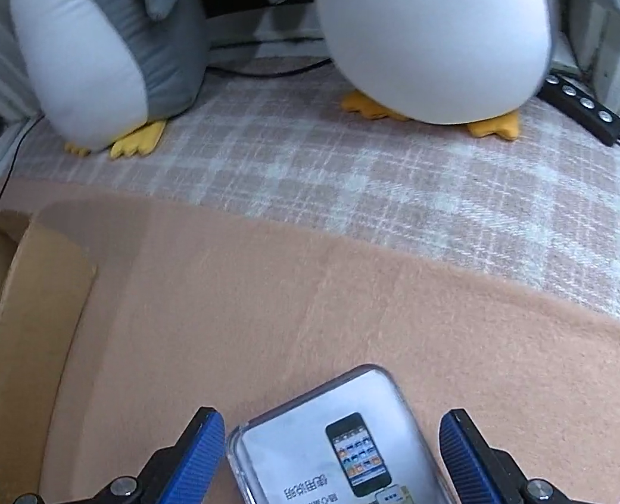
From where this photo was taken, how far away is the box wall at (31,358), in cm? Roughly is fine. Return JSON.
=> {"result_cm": 17}
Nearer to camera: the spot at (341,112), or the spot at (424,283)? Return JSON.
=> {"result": "spot at (424,283)"}
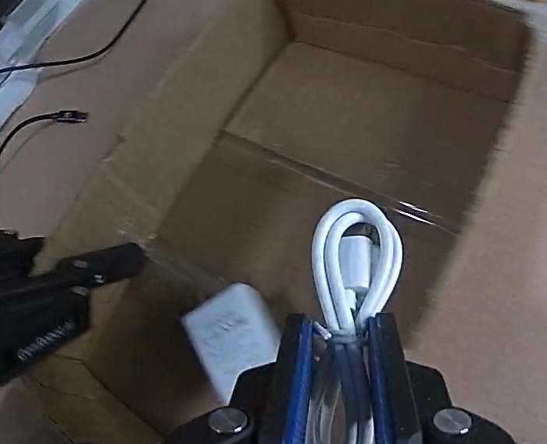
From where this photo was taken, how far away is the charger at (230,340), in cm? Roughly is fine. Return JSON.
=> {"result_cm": 21}
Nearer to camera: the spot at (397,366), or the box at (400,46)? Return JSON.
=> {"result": "spot at (397,366)"}
